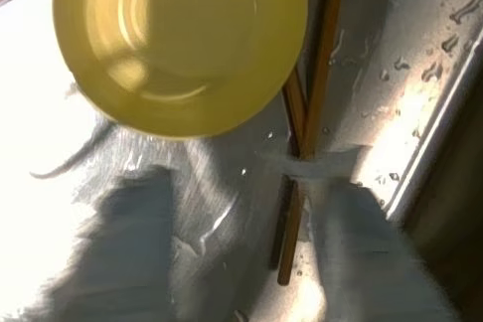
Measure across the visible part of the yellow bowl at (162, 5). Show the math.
True size ≈ 12.2 cm
Opposite edges: (54, 5), (306, 5)
Size in pixels = 306 - 54 = 252 px
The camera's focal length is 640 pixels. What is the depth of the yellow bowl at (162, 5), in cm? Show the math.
Depth = focal length · true size / size in pixels = 640 · 12.2 / 252 = 31.0 cm
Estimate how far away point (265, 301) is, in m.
0.394
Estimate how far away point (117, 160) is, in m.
0.363
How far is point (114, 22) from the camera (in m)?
0.328
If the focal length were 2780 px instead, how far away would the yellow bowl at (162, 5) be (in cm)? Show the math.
Depth = focal length · true size / size in pixels = 2780 · 12.2 / 252 = 134.6 cm
